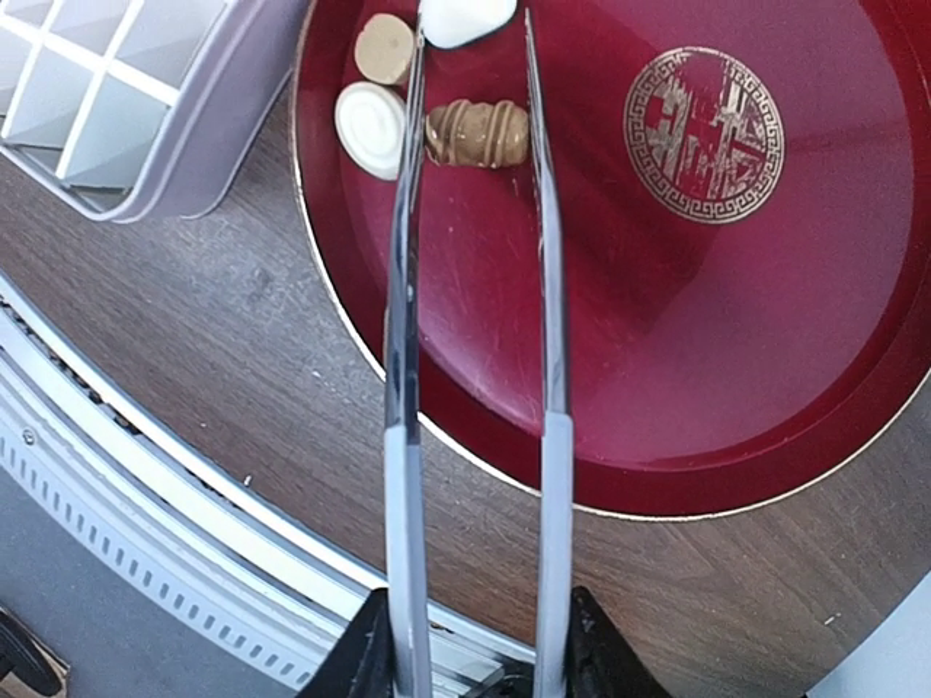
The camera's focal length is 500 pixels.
How far off are the gripper fingertips from the white divided box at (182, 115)? A rough figure will do. Write numbers in words.
Answer: Sixteen centimetres.
My fingers vs the red plate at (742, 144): how far apart, left to right? A rough figure will do. Write numbers in words.
Answer: Ten centimetres right.
What's the forward offset of the red plate from the fingertips along the tool axis? A rough figure will do. Write numbers in words.
Answer: Twelve centimetres.
